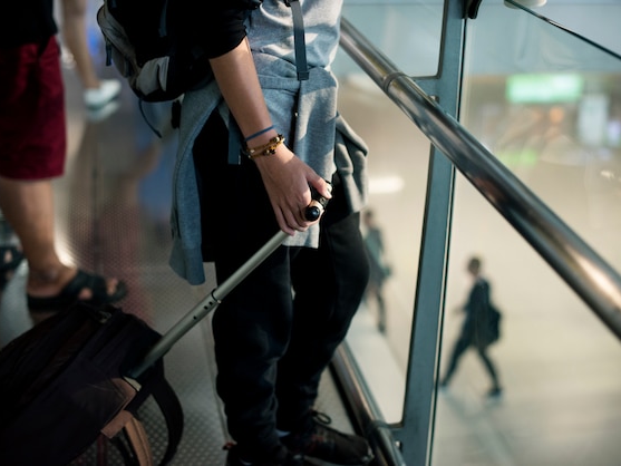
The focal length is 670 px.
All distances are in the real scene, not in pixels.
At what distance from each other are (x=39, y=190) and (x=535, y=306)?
3866mm

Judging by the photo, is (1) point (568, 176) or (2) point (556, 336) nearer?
(1) point (568, 176)

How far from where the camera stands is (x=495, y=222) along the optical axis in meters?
3.54

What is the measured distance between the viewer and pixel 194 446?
68.0 inches

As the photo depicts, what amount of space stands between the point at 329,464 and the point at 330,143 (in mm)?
894

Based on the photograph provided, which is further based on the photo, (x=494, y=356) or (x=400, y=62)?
(x=400, y=62)

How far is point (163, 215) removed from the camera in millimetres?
2898

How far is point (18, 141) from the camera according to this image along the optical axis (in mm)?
2073

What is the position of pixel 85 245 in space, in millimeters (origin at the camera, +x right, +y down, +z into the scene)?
(-887, 50, 2644)

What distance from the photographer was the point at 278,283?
1.30 meters

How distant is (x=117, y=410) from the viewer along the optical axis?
1318 mm

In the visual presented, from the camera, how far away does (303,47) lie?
1.13m

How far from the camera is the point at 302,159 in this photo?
3.98ft

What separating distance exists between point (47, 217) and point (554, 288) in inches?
178

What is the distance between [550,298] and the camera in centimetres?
583

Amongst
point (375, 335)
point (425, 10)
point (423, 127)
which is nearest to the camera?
point (423, 127)

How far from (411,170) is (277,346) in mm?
1615

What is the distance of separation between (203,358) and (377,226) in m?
1.20

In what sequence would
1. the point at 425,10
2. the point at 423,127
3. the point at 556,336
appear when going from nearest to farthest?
1. the point at 423,127
2. the point at 425,10
3. the point at 556,336

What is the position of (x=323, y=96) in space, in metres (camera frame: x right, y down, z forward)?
(0.02, -0.24, 1.19)

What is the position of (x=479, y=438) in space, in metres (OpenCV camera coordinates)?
(0.47, 0.57, 1.86)

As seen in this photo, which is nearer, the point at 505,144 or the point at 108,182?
the point at 505,144

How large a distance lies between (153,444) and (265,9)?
1.15 metres
